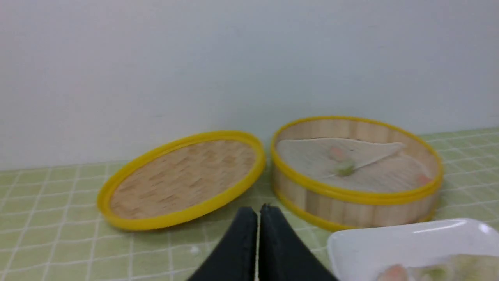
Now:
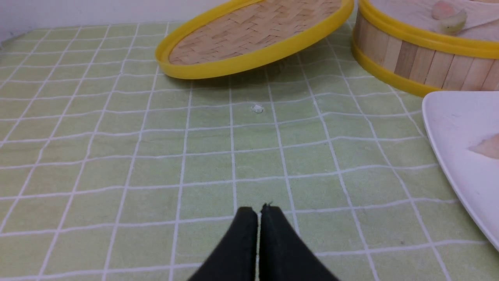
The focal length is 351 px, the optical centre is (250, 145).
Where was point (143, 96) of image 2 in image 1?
[86, 246]
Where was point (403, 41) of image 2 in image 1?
[307, 189]
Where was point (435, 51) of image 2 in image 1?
[331, 199]
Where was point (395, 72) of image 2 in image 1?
[306, 210]
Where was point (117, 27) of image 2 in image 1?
[58, 169]
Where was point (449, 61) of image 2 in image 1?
[343, 206]
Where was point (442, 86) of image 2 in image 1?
[343, 223]
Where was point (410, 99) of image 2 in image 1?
[322, 234]
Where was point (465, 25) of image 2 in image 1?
[355, 167]
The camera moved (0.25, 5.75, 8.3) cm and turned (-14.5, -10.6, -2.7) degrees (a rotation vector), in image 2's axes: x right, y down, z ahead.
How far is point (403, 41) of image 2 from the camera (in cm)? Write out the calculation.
In image 1: (307, 189)
Lens distortion: small
Without the rotation = (307, 189) rotated by (14.5, 10.6, 2.7) degrees = (377, 104)
Parallax in y = 104 - 41 = 63 px
Pixels from centre = 104 - 145 = -41 px
Depth = (focal length × move down - pixels from centre × move ahead) / parallax = (351 × 5.75 - (-41) × 8.3) / 63 = (2018.25 - (-340.3)) / 63 = 2358.55 / 63 = 37.4 cm
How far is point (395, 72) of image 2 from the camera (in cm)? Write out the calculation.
In image 1: (306, 210)
Lens distortion: small
Without the rotation = (306, 210) rotated by (14.5, 10.6, 2.7) degrees = (373, 125)
Parallax in y = 125 - 72 = 53 px
Pixels from centre = 125 - 145 = -20 px
Depth = (focal length × move down - pixels from centre × move ahead) / parallax = (351 × 5.75 - (-20) × 8.3) / 53 = (2018.25 - (-166)) / 53 = 2184.25 / 53 = 41.2 cm
